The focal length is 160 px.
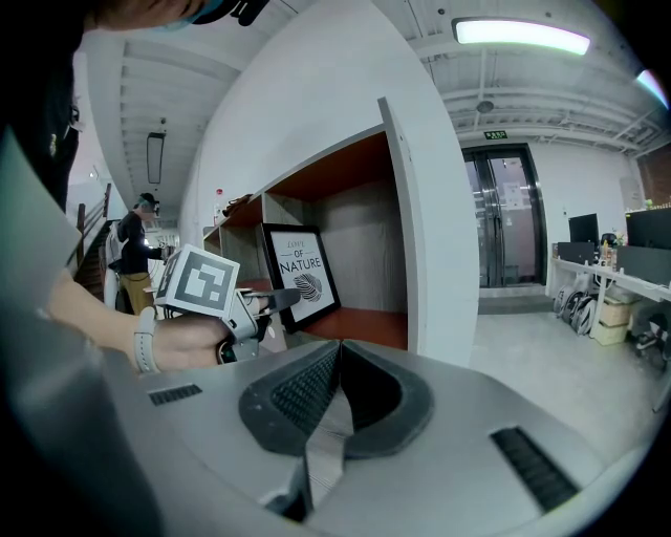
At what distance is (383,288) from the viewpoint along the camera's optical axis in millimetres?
312

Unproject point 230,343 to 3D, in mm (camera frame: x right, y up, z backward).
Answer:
(-124, -90, -151)

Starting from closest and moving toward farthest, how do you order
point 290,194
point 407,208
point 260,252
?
point 407,208 → point 290,194 → point 260,252

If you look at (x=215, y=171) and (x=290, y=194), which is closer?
(x=290, y=194)

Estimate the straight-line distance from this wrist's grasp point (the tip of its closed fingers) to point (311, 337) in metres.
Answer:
0.167

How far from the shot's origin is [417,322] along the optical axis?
6.16 inches

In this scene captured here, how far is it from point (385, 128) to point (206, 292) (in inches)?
10.35

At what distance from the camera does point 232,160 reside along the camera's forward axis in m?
0.631

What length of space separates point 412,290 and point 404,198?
0.312 feet

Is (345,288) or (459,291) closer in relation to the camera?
(459,291)

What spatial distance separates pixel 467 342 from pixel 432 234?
21.3 centimetres

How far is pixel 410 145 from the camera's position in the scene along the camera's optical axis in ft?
0.780

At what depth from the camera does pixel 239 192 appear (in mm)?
590

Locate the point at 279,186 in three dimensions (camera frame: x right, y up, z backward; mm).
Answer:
(-109, 149, -271)

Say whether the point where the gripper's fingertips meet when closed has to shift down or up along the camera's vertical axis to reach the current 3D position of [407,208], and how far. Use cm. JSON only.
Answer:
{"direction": "up", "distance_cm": 11.1}

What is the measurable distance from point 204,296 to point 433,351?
37.7cm

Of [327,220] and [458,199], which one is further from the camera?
[327,220]

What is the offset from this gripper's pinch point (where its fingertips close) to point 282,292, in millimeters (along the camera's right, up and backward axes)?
(-77, 12, -126)

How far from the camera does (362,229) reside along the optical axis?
32.3 cm

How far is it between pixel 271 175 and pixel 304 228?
277 mm

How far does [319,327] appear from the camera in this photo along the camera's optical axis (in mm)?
279

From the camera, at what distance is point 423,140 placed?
0.224 m

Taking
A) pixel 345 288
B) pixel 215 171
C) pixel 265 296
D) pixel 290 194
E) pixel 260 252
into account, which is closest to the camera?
pixel 265 296

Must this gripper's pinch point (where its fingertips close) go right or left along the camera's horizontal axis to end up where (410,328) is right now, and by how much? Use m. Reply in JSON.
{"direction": "right", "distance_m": 0.089}

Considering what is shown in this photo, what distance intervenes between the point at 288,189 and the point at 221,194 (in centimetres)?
66.9

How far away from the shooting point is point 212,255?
0.145 m

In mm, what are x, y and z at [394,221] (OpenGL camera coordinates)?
(108, 82, -283)
